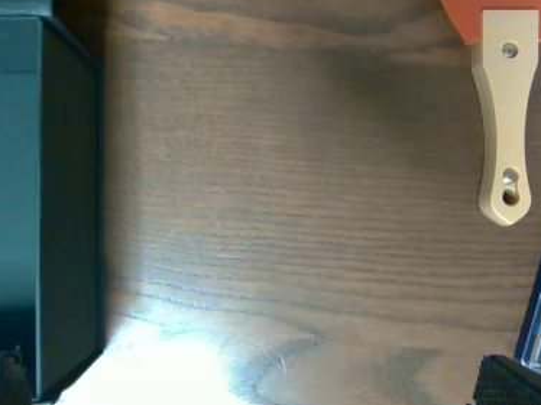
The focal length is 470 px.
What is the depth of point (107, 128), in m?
0.29
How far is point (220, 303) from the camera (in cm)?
29.5
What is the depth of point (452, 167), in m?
0.29
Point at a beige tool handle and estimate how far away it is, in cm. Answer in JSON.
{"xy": [507, 49], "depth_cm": 27.8}
